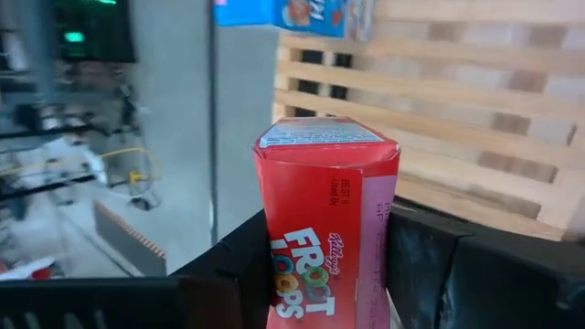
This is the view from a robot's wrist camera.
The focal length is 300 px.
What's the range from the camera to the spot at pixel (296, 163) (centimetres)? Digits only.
7.4
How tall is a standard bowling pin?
A standard bowling pin is about 38 centimetres (15 inches) tall.
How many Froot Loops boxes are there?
Just one.
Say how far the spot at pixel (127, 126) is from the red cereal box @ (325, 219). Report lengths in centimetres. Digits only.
336.9
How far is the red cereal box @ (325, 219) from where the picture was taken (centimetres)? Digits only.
7.8
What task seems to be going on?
A gripper seems to be picking up or moving a small cereal box.
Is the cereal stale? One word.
Unknown; the photo can't show that.
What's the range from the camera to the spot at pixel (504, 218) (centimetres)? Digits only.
21.5
